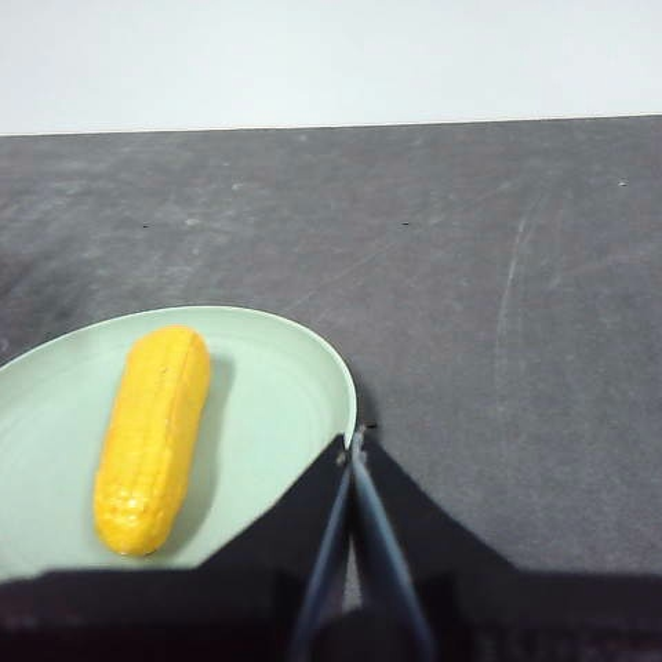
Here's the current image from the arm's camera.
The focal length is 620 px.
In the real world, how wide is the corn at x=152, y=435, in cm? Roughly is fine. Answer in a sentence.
A grasp on the corn at x=152, y=435 requires a jaw opening of about 4 cm.
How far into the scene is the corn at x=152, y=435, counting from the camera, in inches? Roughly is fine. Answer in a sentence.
The corn at x=152, y=435 is at a depth of 10 in.
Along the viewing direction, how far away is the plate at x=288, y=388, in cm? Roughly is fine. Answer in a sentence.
In camera coordinates, the plate at x=288, y=388 has a depth of 33 cm.
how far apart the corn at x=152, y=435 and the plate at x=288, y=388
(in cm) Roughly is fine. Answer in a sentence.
Measured point to point, the corn at x=152, y=435 and the plate at x=288, y=388 are 9 cm apart.
